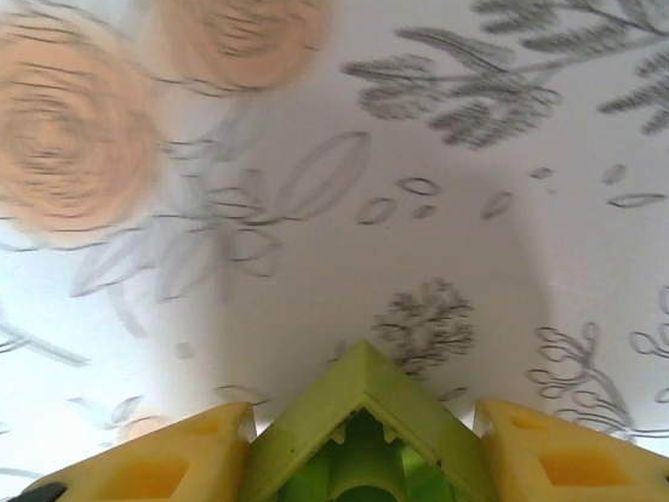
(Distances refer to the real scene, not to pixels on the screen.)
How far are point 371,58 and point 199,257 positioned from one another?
0.156 feet

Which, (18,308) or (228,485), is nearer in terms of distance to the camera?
(228,485)

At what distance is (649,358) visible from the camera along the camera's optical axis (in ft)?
0.287

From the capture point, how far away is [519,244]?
0.083 m

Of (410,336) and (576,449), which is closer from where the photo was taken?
(576,449)

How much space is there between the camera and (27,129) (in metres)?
0.087

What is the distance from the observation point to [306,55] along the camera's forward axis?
0.256 feet

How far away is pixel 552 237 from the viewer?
8.3 cm

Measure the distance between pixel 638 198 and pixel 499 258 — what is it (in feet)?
0.084

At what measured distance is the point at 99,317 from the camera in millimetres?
96

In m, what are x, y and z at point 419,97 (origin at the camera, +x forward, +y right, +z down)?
(0.078, 0.014, -0.026)

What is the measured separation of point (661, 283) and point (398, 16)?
0.218 feet

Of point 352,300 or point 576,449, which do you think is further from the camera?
point 352,300

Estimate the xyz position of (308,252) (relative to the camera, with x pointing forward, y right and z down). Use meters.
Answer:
(0.088, -0.005, 0.000)

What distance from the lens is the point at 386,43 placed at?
76 mm

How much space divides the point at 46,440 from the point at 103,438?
1.3 centimetres

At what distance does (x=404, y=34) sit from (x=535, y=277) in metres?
0.048

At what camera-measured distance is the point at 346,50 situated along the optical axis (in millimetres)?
77

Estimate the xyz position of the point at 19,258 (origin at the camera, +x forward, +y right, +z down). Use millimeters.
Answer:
(94, -61, 2)

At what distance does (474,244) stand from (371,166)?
2.3 cm

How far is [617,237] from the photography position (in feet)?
0.267
